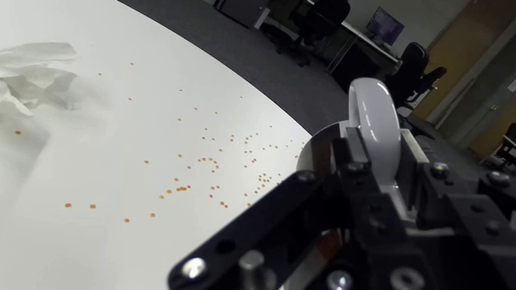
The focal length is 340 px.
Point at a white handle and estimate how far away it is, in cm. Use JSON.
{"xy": [376, 124], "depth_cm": 15.5}
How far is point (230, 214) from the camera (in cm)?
39.6
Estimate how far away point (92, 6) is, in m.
0.600
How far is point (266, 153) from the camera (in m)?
0.555
